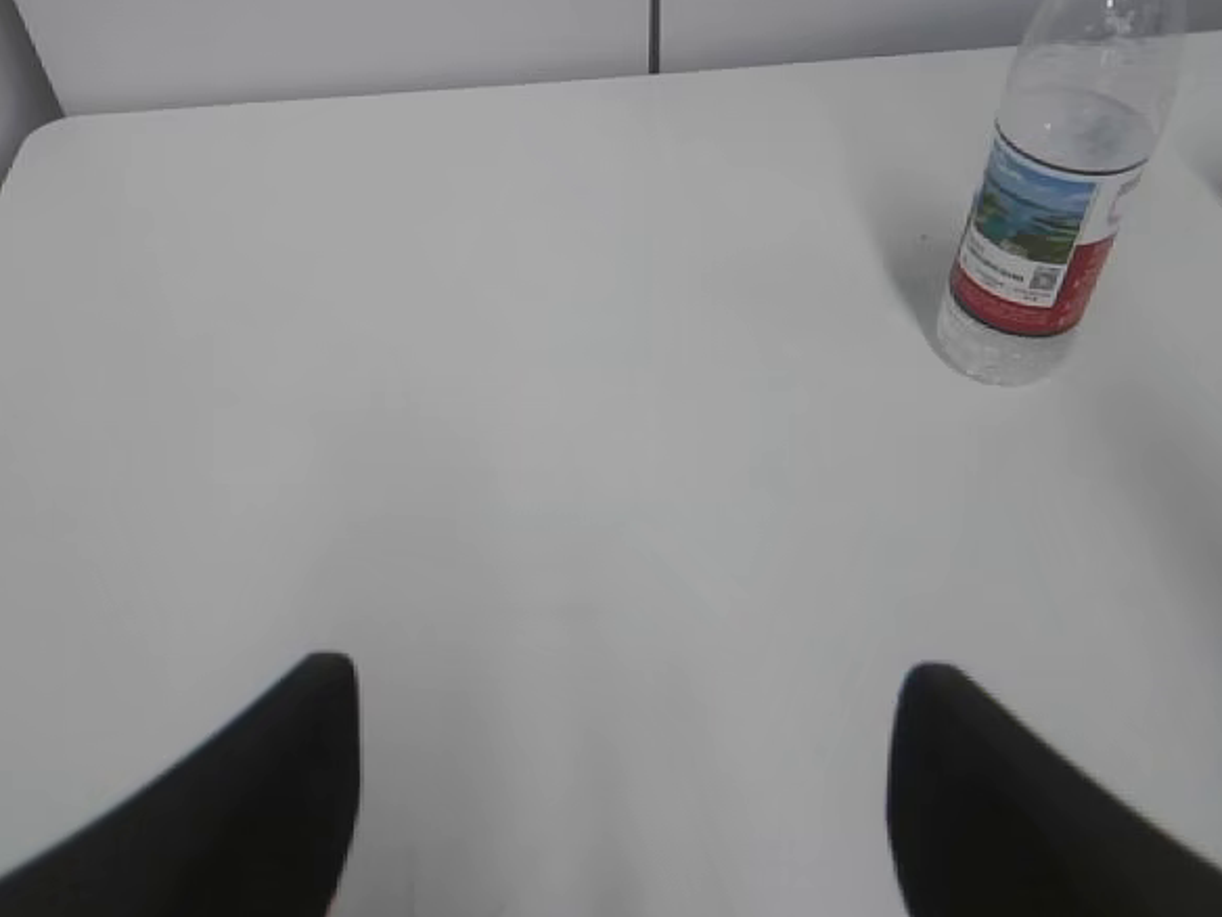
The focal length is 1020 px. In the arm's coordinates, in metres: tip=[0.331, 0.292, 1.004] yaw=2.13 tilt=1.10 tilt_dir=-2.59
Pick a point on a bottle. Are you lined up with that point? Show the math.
Bottle: pixel (1091, 82)
Where the gripper would land if lowered straight down: below the picture
Offset right in the picture ≈ 0.176 m
Offset up in the picture ≈ 0.312 m
Picture right, in the arm's axes = (cos(yaw), sin(yaw)) = (cos(2.13), sin(2.13)) = (-0.531, 0.848)
Picture up, in the arm's axes = (-sin(yaw), cos(yaw)) = (-0.848, -0.531)
Move = offset right × picture right + offset up × picture up = 0.176 × (-0.531, 0.848) + 0.312 × (-0.848, -0.531) = (-0.358, -0.016) m
Goal = tip + move = (0.331, 0.292) + (-0.358, -0.016) = (-0.027, 0.276) m
Length of the move = √((-0.358)² + (-0.016)²) = 0.358 m
Lined up (within 0.02 m)? 0.358 ≥ 0.02, so no
